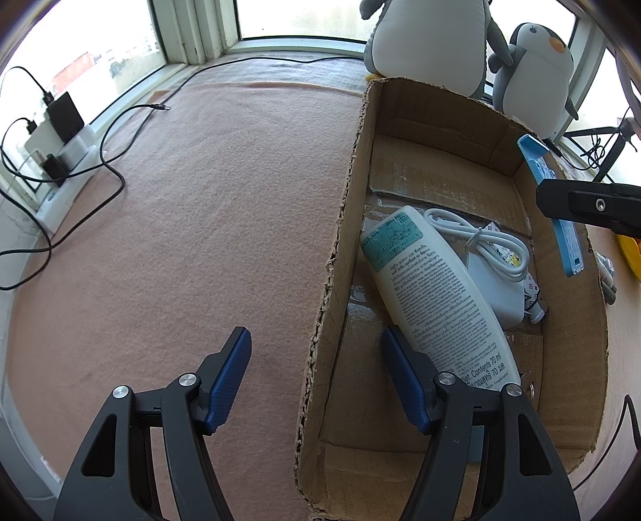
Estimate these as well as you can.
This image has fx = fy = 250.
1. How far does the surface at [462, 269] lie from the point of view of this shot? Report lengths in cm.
10.2 cm
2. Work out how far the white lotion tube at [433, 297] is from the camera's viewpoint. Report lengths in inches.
4.0 in
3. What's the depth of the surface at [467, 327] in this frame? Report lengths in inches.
3.6 in
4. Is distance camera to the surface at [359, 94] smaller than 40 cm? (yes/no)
Yes
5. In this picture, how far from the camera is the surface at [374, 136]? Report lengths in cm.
19.5 cm
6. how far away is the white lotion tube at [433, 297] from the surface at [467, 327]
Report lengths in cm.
2.2 cm
